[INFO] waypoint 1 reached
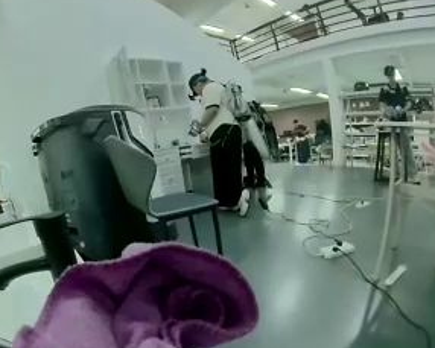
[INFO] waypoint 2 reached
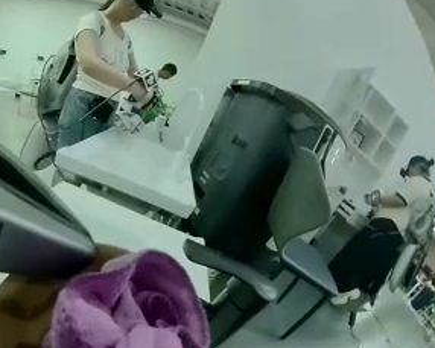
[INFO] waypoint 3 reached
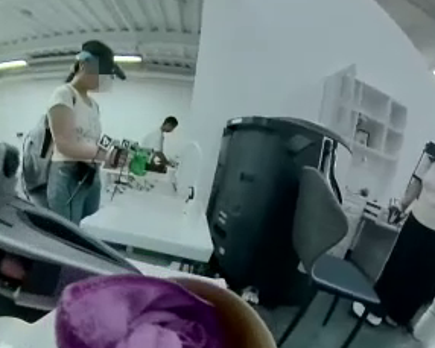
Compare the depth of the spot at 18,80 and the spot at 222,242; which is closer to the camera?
the spot at 222,242
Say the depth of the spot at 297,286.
approx. 4.2 feet
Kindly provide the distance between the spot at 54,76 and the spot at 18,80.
approx. 2.4 feet
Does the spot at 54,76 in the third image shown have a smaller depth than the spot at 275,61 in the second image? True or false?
false
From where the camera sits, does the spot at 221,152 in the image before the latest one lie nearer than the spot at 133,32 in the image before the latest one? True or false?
true
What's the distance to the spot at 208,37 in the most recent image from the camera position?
approx. 5.0 feet
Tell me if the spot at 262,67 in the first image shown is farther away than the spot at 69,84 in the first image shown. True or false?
true
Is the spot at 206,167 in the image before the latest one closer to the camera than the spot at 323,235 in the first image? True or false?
true
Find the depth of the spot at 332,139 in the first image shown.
approx. 14.6 feet
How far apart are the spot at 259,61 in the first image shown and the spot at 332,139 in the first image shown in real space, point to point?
approx. 6.9 feet
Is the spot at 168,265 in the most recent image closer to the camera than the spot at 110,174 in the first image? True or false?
true
